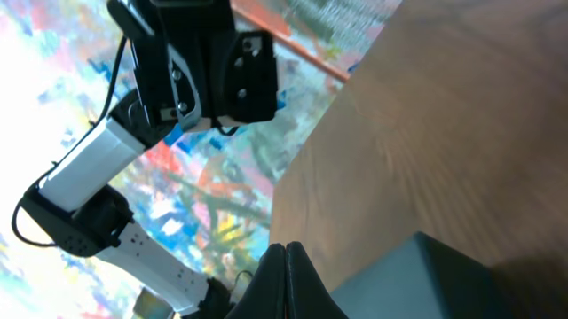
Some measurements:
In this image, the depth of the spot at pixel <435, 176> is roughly 36 centimetres.
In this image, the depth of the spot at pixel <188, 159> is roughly 140 centimetres.
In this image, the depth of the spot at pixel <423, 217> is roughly 35 centimetres.
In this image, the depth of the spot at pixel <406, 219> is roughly 38 centimetres.
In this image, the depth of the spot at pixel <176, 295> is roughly 50 centimetres.
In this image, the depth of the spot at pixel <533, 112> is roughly 28 centimetres.
